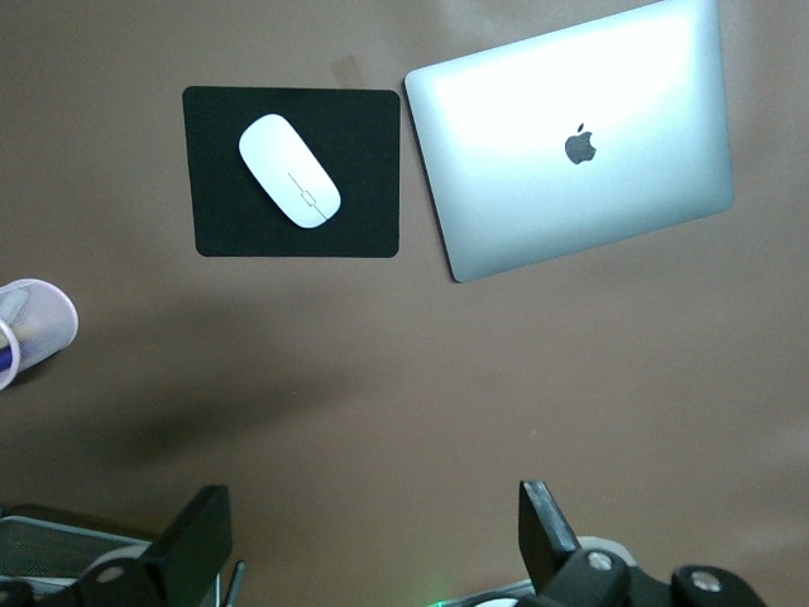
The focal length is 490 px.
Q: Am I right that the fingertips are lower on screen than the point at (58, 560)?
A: No.
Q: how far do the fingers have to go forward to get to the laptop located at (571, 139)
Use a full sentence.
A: The fingertips would draw even with the laptop located at (571, 139) after a forward move of 13.2 in.
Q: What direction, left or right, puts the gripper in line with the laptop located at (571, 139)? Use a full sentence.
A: Compared with the jaws, the laptop located at (571, 139) is off to the right.
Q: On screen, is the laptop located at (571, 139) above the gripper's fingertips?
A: Yes.
